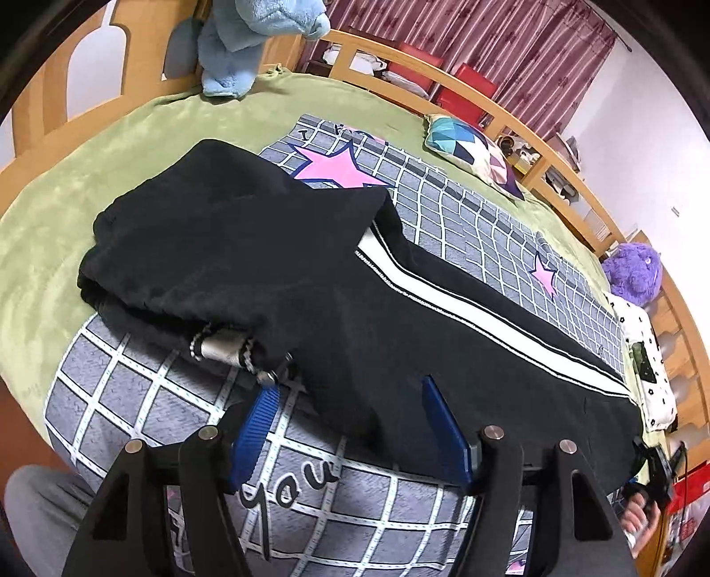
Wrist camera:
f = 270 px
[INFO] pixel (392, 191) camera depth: 0.40 metres.
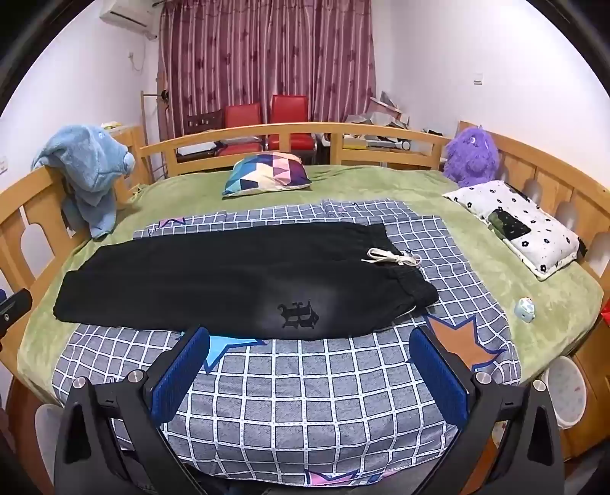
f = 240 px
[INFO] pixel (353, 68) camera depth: 1.88 metres.
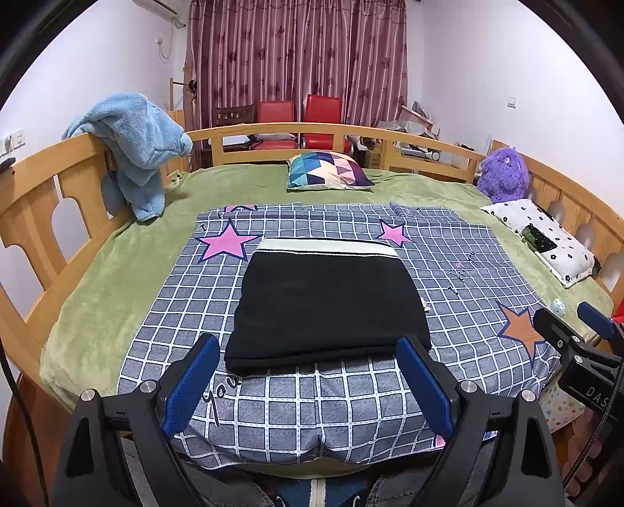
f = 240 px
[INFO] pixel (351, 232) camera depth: 0.67 metres.
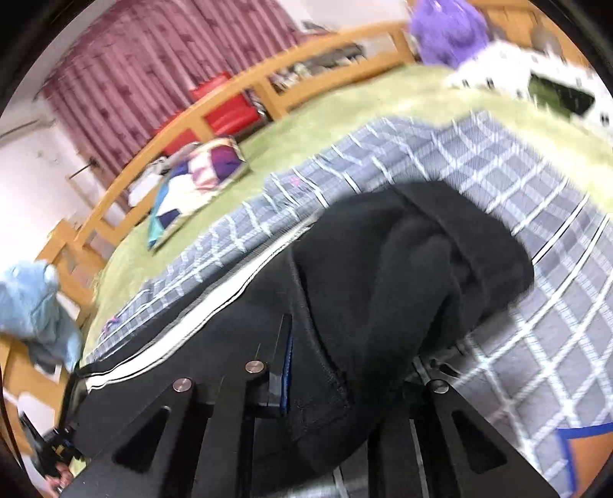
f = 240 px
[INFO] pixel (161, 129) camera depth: 1.56 metres.
